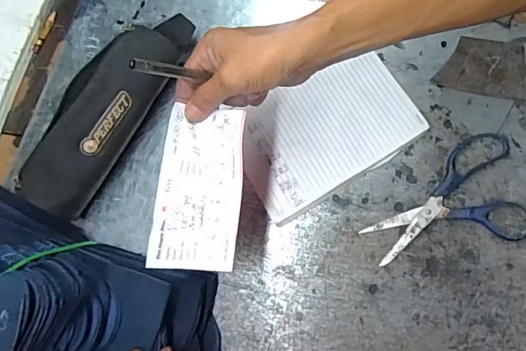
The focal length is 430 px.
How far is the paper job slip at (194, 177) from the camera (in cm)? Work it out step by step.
Edge pixels: (223, 108), (201, 270)
Actual size ≈ 14.1 cm
Size in pixels = √((223 - 201)² + (270 - 108)²) = 163 px
Depth = focal length · actual size / size in pixels = 430 · 14.1 / 163 = 37.2 cm
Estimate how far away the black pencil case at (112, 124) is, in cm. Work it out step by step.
Edge pixels: (181, 13), (49, 213)
Actual size ≈ 26.3 cm
Size in pixels = √((181 - 49)² + (213 - 13)²) = 240 px
Depth = focal length · actual size / size in pixels = 430 · 26.3 / 240 = 47.1 cm
